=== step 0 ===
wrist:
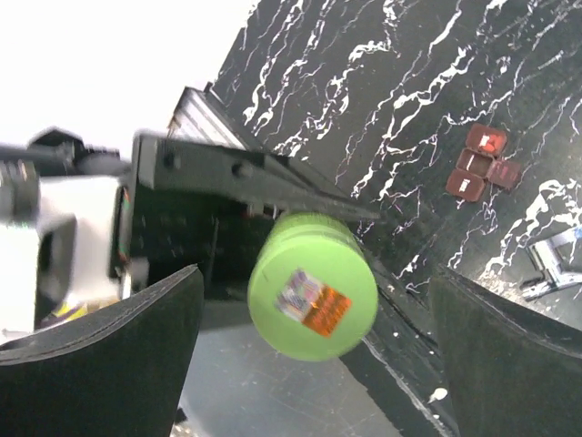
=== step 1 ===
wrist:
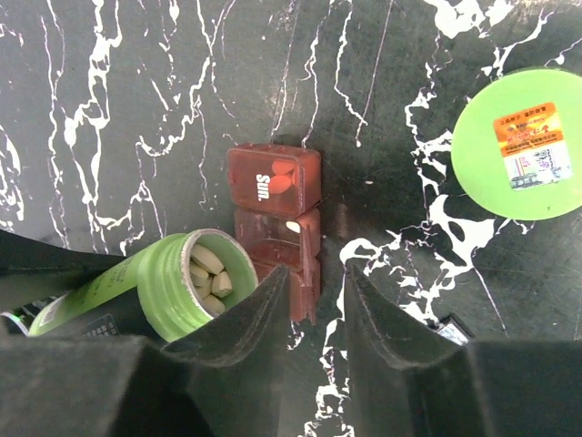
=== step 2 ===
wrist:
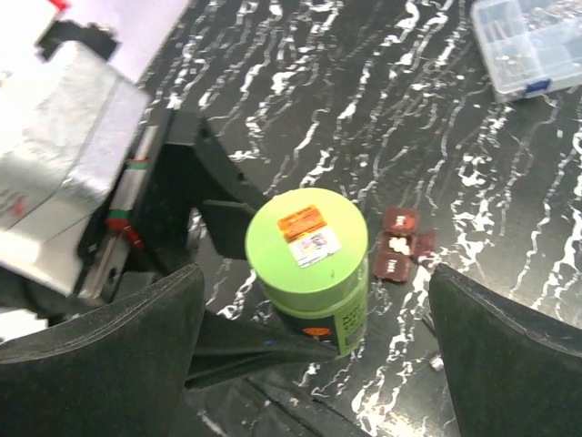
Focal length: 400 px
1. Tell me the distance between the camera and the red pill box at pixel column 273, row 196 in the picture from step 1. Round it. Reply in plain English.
The depth of the red pill box at pixel column 273, row 196 in the picture from step 1 is 0.18 metres.
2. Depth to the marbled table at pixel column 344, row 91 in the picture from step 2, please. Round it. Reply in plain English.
The camera is separated from the marbled table at pixel column 344, row 91 in the picture from step 2 by 0.56 metres.
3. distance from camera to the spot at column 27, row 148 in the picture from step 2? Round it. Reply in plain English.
From where the picture was taken, the spot at column 27, row 148 in the picture from step 2 is about 0.09 metres away.
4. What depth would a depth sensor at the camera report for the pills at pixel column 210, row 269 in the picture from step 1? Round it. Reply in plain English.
From where the picture was taken, the pills at pixel column 210, row 269 in the picture from step 1 is about 0.17 metres away.
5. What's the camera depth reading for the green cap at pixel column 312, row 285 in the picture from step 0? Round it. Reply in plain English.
The depth of the green cap at pixel column 312, row 285 in the picture from step 0 is 0.15 metres.
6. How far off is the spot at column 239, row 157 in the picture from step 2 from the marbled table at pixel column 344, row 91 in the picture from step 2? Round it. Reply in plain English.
The estimated distance from the spot at column 239, row 157 in the picture from step 2 to the marbled table at pixel column 344, row 91 in the picture from step 2 is 0.18 metres.
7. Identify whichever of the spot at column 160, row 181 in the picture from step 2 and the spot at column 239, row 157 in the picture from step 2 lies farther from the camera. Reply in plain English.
In terms of distance to the camera, between the spot at column 160, row 181 in the picture from step 2 and the spot at column 239, row 157 in the picture from step 2 the larger belongs to the spot at column 239, row 157 in the picture from step 2.
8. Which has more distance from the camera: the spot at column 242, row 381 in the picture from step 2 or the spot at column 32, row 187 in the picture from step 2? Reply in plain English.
Of the spot at column 32, row 187 in the picture from step 2 and the spot at column 242, row 381 in the picture from step 2, the more distant from the viewpoint is the spot at column 242, row 381 in the picture from step 2.
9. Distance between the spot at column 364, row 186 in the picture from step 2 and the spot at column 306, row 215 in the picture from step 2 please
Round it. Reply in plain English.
The distance from the spot at column 364, row 186 in the picture from step 2 to the spot at column 306, row 215 in the picture from step 2 is 0.36 metres.
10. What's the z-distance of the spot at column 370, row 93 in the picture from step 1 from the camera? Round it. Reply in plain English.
Judging by eye, the spot at column 370, row 93 in the picture from step 1 is 0.16 metres from the camera.
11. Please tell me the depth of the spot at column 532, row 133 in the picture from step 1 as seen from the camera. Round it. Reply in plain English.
The z-distance from the camera to the spot at column 532, row 133 in the picture from step 1 is 0.12 metres.
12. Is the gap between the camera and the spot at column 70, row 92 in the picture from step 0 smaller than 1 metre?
Yes.
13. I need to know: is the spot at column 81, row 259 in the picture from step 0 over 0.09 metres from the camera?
Yes.
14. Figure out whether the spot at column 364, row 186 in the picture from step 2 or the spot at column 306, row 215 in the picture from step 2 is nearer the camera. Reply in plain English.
In the comparison between the spot at column 306, row 215 in the picture from step 2 and the spot at column 364, row 186 in the picture from step 2, the closer to the camera is the spot at column 306, row 215 in the picture from step 2.
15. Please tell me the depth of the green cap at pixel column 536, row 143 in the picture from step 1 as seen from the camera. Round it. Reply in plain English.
Along the camera's viewing axis, the green cap at pixel column 536, row 143 in the picture from step 1 is 0.12 metres out.
